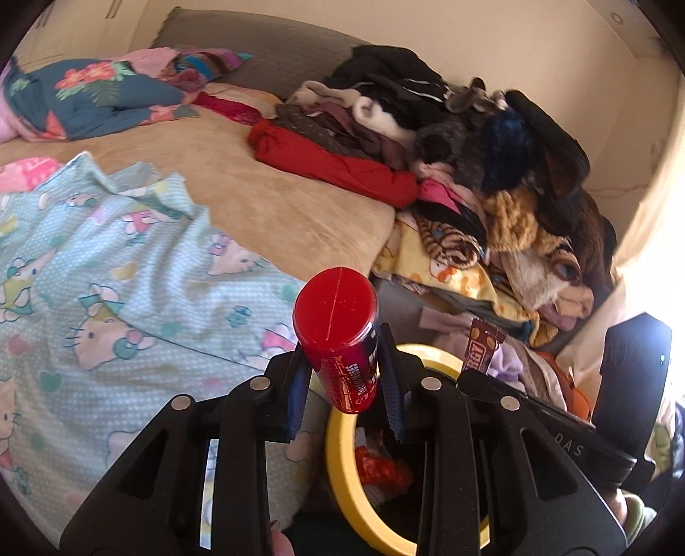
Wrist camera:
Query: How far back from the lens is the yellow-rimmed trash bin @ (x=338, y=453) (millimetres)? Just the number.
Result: 173
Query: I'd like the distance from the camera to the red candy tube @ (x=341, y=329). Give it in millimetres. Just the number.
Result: 79
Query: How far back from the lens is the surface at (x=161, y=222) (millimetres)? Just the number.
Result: 293
